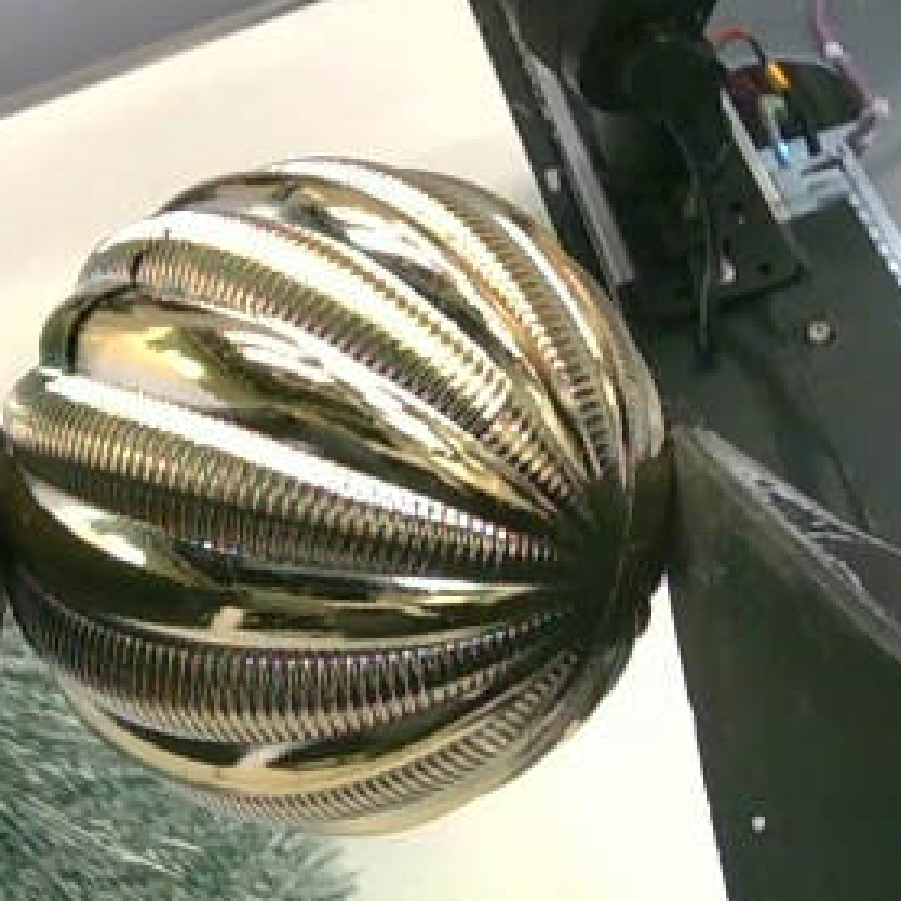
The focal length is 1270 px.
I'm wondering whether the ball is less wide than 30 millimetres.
No.
